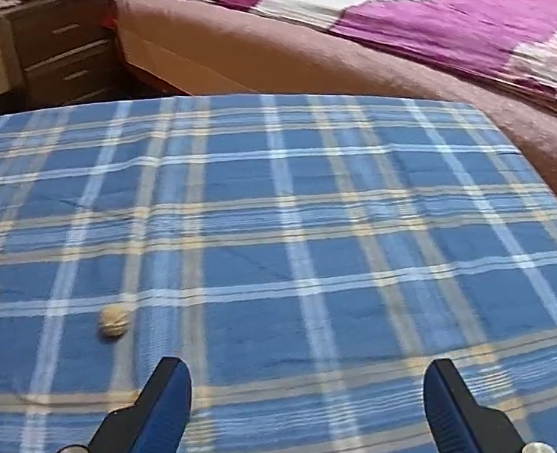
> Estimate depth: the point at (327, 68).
95.4 centimetres
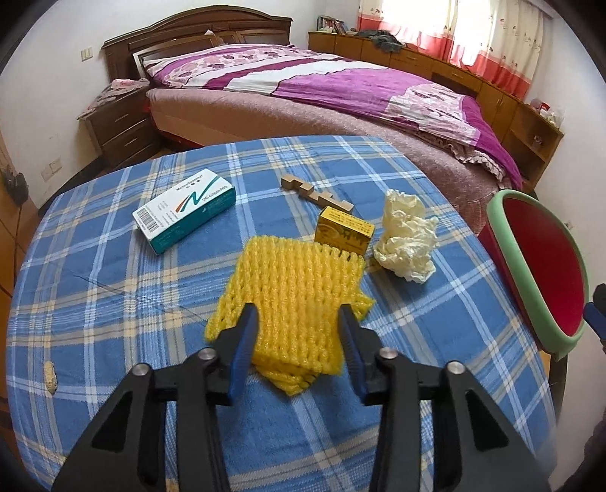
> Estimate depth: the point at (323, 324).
12.3 centimetres
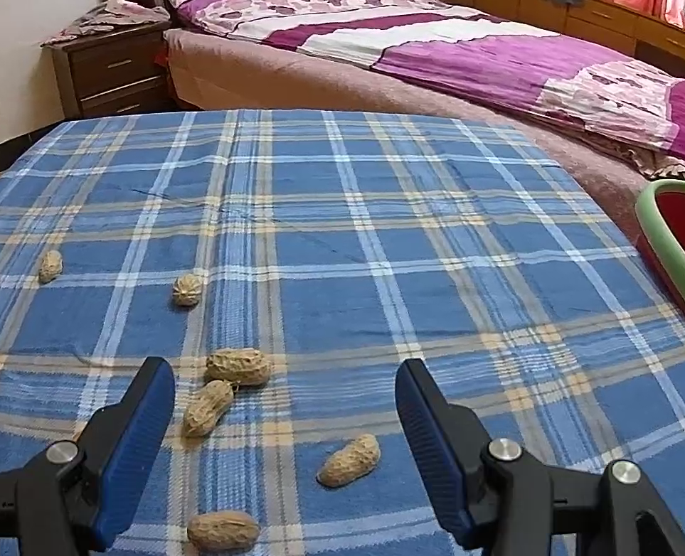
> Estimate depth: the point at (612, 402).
19.4 centimetres
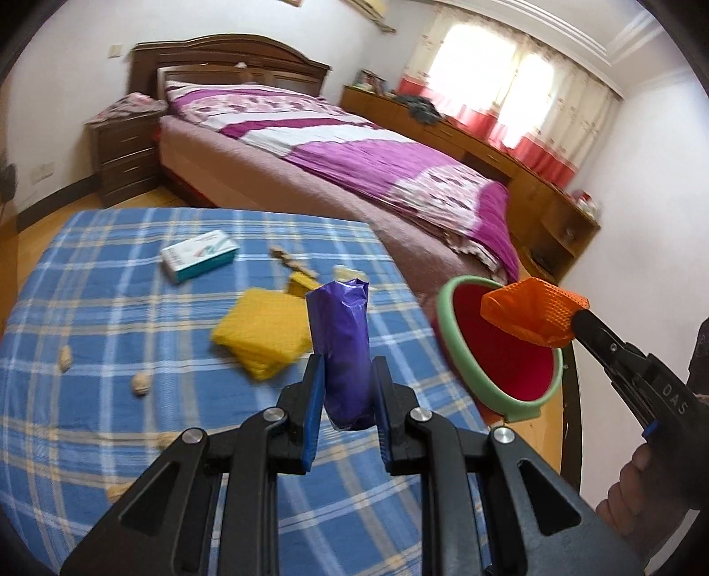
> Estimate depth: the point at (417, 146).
179.5 centimetres
